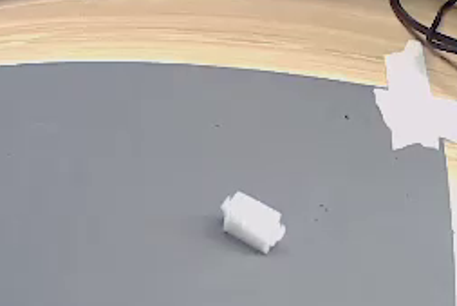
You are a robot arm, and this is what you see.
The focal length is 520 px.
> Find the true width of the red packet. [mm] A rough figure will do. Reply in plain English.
I don't see the red packet anywhere in the frame.
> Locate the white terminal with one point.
(251, 223)
